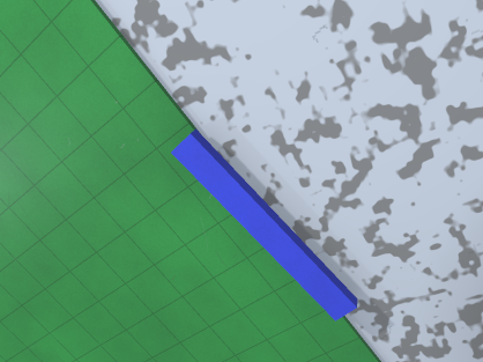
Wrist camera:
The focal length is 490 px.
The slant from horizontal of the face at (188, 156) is 0 deg.
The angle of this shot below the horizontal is 64 deg.
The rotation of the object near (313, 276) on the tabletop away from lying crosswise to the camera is 45 deg.
